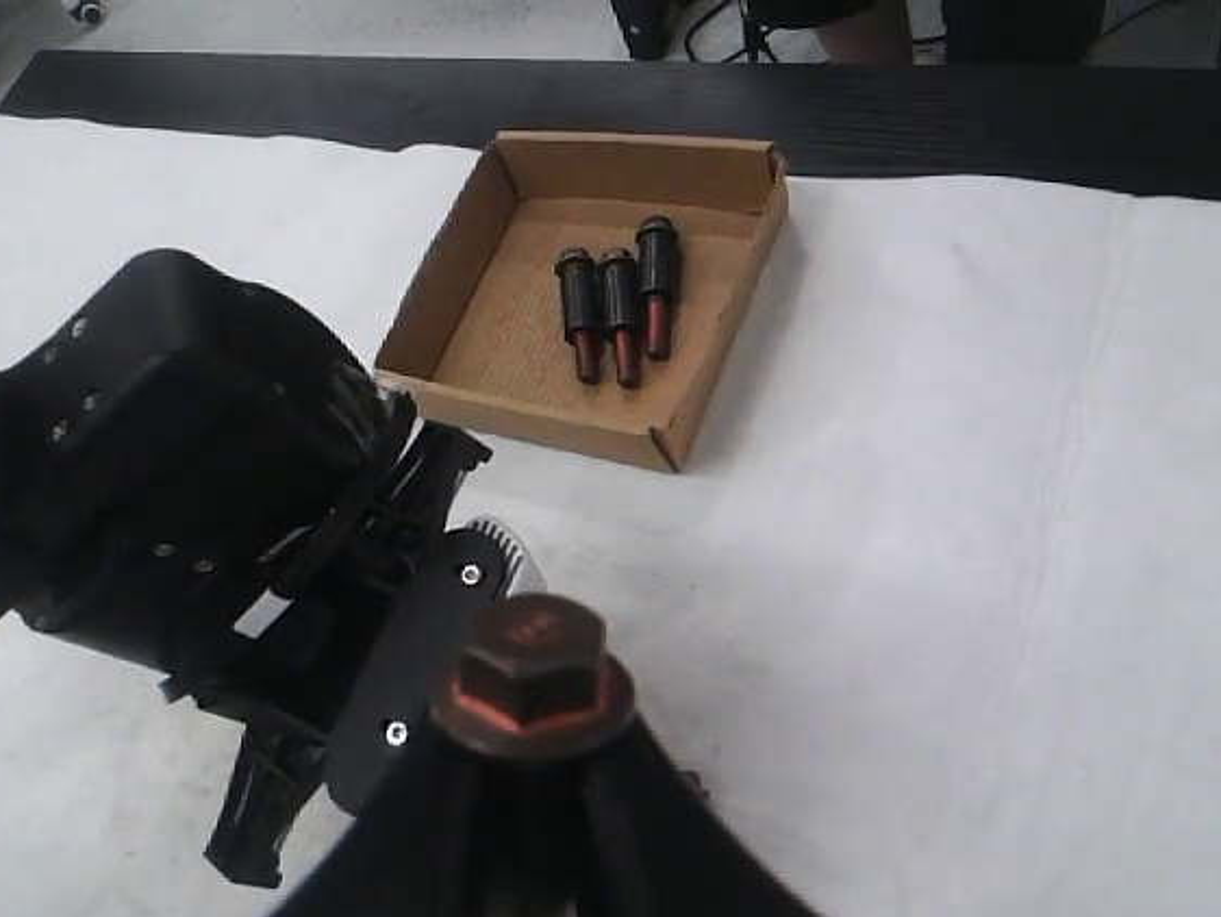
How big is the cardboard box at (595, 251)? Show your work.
True size: about 15.9 cm
Edge pixels: (520, 438), (642, 138)
Size in pixels = sqrt((642 - 520)^2 + (438 - 138)^2) = 324 px
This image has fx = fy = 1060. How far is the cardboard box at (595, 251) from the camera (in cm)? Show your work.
Distance = focal length * true size / size in pixels = 1060 * 15.9 / 324 = 52.0 cm
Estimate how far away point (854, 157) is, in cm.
51.4
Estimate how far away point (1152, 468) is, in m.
0.40
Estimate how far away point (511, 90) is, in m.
0.63
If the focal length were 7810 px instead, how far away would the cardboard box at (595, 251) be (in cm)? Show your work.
Distance = focal length * true size / size in pixels = 7810 * 15.9 / 324 = 383.3 cm
